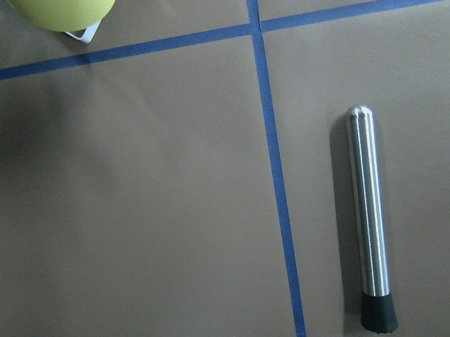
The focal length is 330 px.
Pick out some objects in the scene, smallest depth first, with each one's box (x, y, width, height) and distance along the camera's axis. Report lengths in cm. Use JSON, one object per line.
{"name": "silver metal rod", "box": [347, 106, 43, 190], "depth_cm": 28.5}
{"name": "white plastic part", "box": [65, 20, 36, 24], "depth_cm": 28.9}

